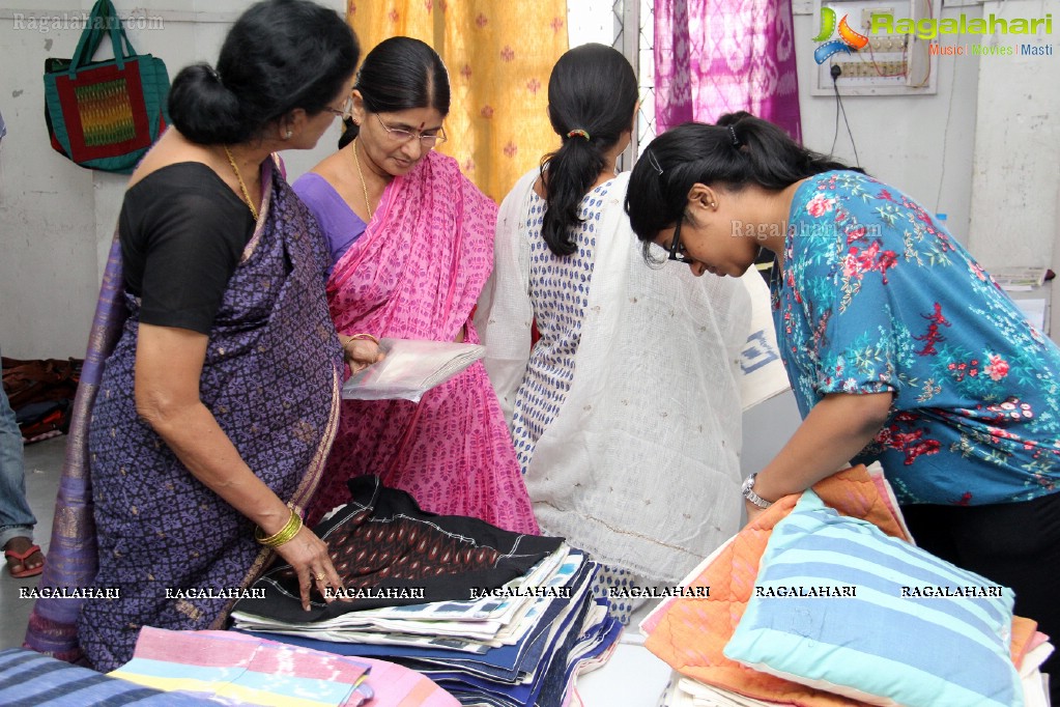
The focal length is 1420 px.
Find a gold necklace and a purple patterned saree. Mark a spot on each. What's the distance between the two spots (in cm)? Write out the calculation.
Gold necklace: pixel (362, 178), depth ≈ 288.6 cm
Purple patterned saree: pixel (148, 482), depth ≈ 225.6 cm
Difference in the image plane ≈ 61.9 cm
Depth difference = 288.6 − 225.6 = 63.0 cm
Distance = √(difference in the image plane² + depth difference²) = √(61.9² + 63.0²) = 88.3 cm
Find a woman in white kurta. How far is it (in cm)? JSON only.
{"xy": [611, 355], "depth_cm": 294.6}
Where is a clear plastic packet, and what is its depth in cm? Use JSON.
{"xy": [410, 369], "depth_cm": 251.7}
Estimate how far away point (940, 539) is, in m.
2.40
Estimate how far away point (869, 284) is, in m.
2.18
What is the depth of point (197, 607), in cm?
225.0
